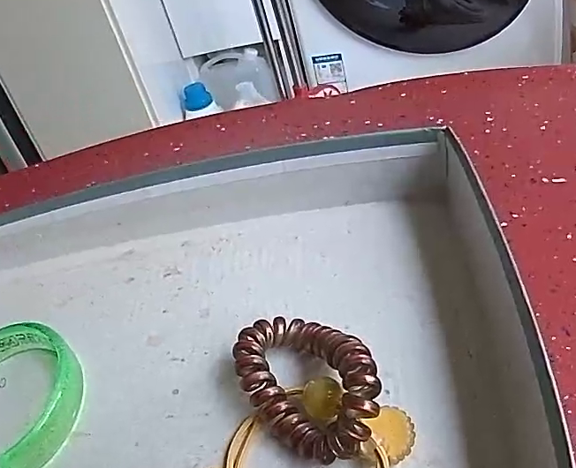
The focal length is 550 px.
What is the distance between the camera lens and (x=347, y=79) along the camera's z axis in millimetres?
1202

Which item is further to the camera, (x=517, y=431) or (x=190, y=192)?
(x=190, y=192)

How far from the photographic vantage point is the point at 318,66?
1189mm

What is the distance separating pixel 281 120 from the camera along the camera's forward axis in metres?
0.34

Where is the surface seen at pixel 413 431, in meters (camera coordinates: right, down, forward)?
(0.039, 0.058, 0.154)

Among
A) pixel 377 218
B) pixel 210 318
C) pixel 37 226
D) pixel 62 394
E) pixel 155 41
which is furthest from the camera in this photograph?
pixel 155 41

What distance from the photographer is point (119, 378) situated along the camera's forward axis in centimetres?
19.7

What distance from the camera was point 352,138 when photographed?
229mm

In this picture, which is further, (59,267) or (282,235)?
(59,267)

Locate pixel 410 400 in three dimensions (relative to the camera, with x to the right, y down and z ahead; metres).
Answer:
(0.040, 0.053, 0.168)

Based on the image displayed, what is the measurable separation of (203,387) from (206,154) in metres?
0.18

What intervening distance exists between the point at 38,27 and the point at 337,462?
94.0cm

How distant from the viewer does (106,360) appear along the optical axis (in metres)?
0.21

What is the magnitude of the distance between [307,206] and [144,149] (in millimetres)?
150

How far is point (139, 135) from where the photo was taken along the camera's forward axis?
0.37 metres

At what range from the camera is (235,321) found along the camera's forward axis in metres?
0.21

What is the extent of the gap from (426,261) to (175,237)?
0.12 m

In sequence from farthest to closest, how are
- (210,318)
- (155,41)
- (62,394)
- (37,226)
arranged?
(155,41), (37,226), (210,318), (62,394)

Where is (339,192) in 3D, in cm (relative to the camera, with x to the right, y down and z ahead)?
(2.3, -1.9, 24.4)

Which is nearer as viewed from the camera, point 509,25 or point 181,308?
point 181,308

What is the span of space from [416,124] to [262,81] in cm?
97.1

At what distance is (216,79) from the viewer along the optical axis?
1.21 m

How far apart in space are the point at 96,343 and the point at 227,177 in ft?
0.30
